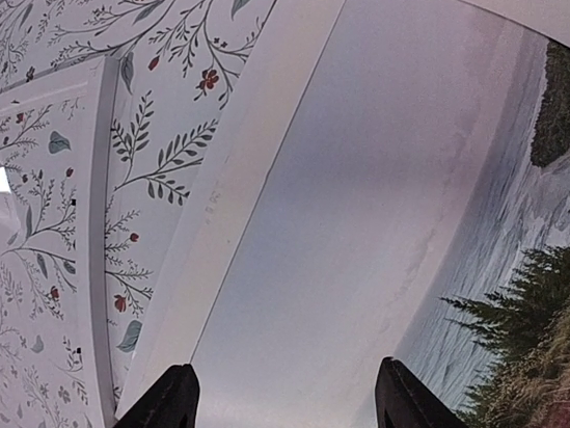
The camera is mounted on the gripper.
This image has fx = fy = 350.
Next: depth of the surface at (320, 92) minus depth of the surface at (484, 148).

2.5 cm

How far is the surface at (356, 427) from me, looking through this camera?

16.3 cm

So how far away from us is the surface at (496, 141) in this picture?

14.4 cm

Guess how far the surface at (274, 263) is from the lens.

17.7 cm

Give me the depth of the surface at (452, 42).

14.9 cm

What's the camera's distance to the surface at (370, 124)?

16.3 cm

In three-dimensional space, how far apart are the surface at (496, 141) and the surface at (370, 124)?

6.2 cm

